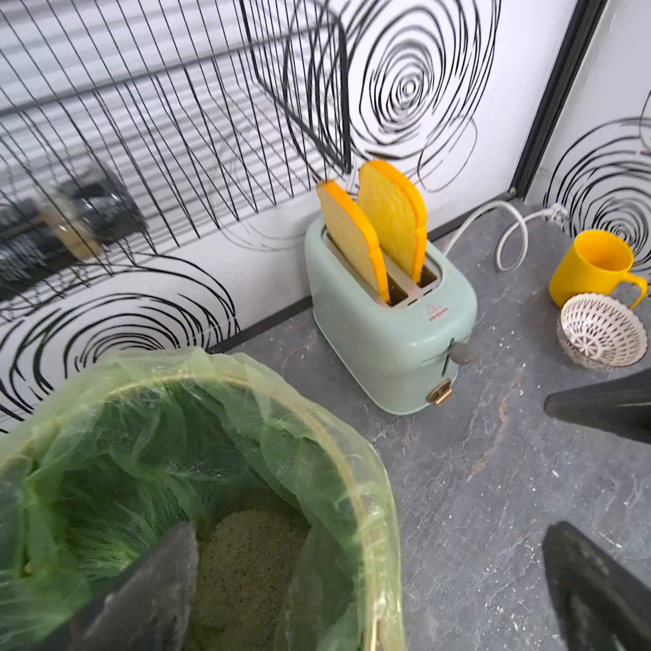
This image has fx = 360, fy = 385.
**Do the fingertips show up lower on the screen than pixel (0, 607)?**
No.

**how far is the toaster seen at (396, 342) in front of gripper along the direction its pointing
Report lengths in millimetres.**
Around 257 millimetres to go.

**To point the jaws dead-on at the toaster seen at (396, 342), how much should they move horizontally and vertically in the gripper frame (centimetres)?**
Shift 2.7 centimetres to the right and 8.7 centimetres down.

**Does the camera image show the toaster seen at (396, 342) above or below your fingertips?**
In the camera image, the toaster seen at (396, 342) is above the fingertips.

